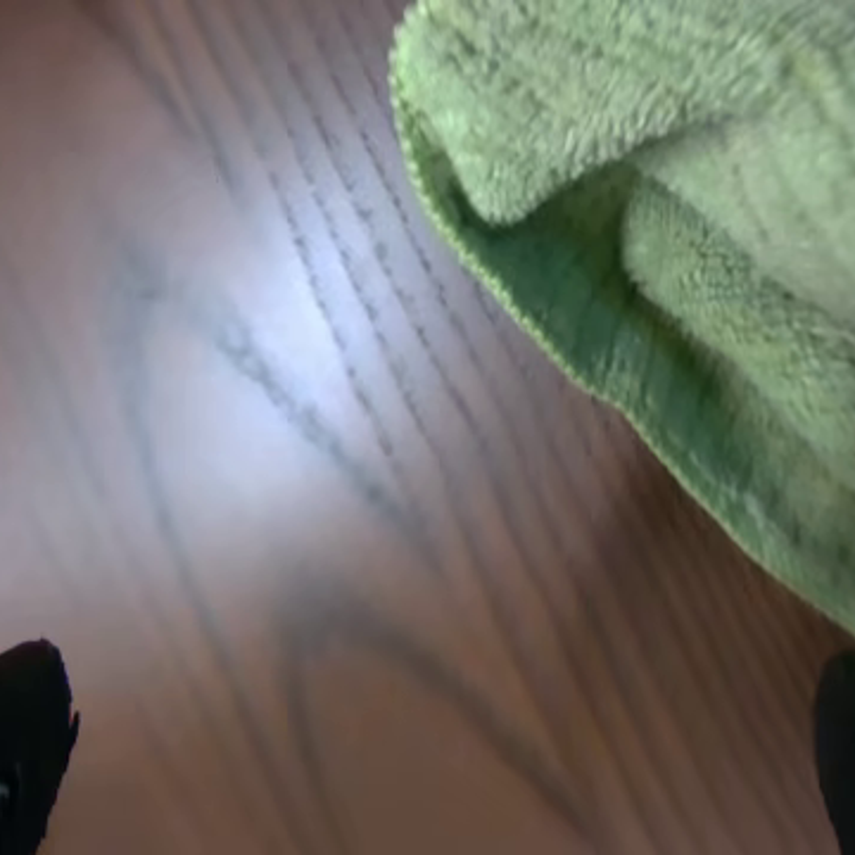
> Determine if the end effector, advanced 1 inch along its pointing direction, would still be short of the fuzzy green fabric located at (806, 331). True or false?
True
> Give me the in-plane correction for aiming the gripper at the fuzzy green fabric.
Right by 2.5 inches and up by 1.2 inches
